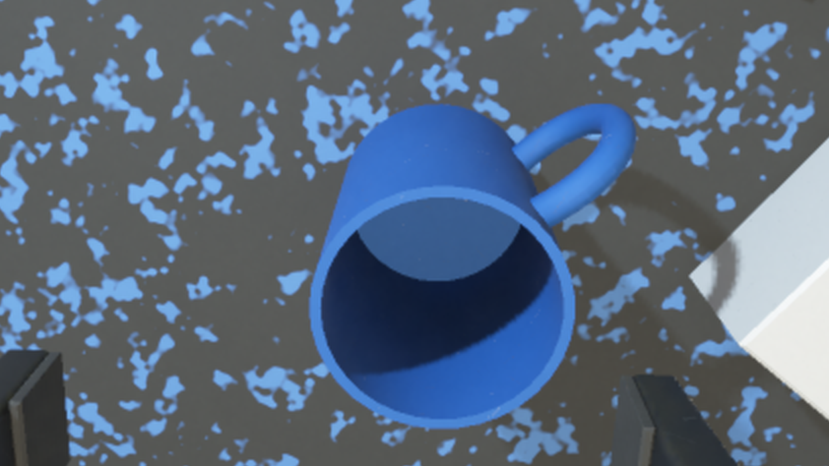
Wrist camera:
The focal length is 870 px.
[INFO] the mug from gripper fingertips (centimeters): 19
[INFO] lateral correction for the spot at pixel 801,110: right
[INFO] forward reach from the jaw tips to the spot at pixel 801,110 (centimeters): 18
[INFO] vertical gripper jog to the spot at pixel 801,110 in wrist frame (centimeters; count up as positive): 1
